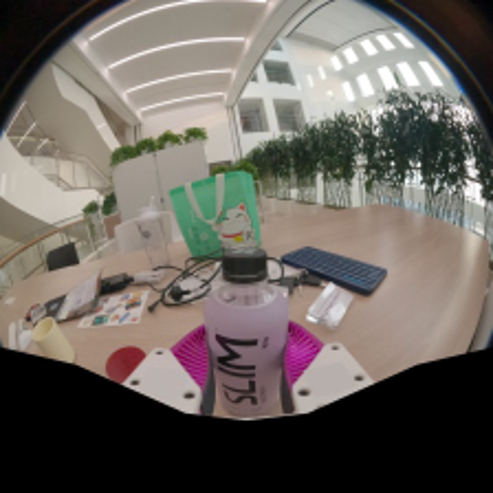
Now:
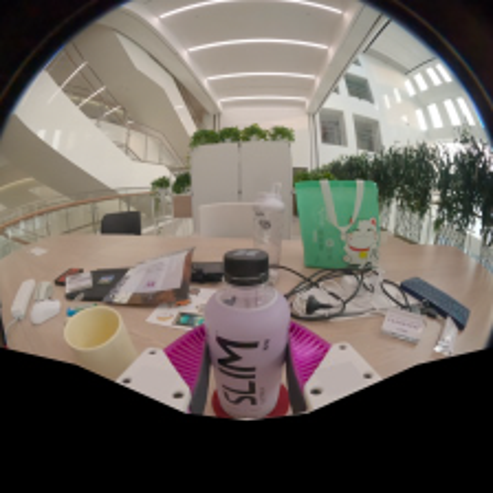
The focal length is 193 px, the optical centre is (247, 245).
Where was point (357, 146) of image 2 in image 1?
[280, 129]
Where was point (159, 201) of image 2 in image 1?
[93, 226]
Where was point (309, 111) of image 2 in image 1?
[227, 104]
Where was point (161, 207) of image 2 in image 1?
[96, 232]
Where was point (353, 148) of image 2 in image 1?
[275, 132]
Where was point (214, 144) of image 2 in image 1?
[132, 158]
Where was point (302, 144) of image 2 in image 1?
[223, 137]
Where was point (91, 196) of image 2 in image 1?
[36, 236]
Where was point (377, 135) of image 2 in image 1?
[300, 114]
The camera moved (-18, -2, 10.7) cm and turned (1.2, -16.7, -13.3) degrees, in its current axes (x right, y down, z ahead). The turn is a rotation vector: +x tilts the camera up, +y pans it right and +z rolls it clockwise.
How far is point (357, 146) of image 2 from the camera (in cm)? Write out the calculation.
Match in image 1: (280, 129)
Lens distortion: too large to triangulate
Depth ≈ 534.8 cm
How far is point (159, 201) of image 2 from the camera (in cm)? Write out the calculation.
Match in image 1: (93, 226)
Lens distortion: too large to triangulate
Depth ≈ 319.0 cm
